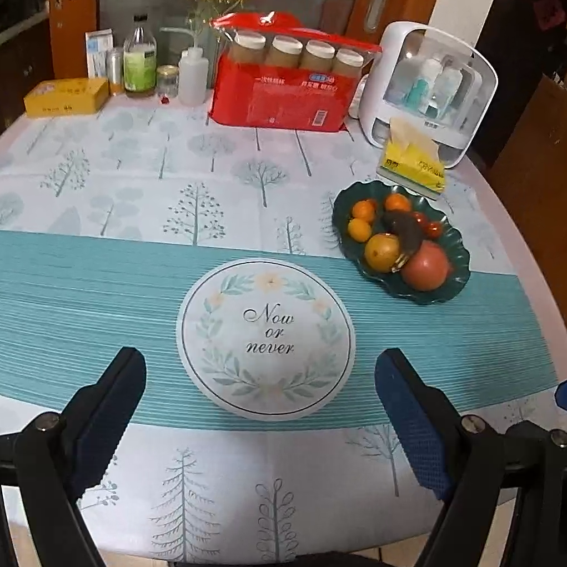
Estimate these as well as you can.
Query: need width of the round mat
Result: Best guess: 205 mm.
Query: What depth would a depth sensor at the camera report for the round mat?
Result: Estimated at 371 mm.
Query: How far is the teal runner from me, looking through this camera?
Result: Somewhere near 348 mm.
